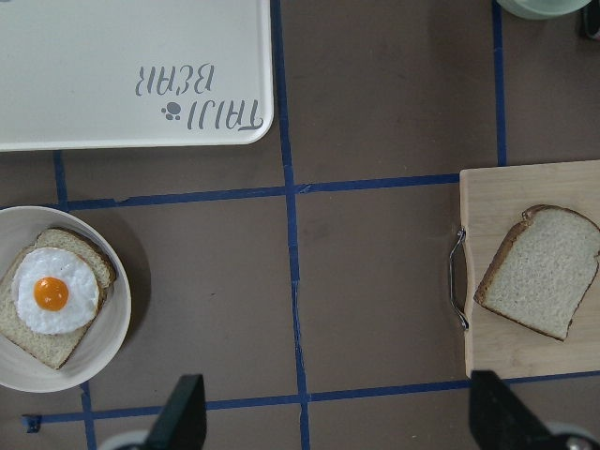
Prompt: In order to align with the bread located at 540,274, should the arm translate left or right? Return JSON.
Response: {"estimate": "right"}

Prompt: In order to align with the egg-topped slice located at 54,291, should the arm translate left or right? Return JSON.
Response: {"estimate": "left"}

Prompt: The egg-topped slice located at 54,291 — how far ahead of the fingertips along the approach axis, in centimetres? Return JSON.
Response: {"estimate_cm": 28.4}

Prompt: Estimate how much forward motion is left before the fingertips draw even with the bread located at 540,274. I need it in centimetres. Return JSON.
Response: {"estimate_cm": 30.6}

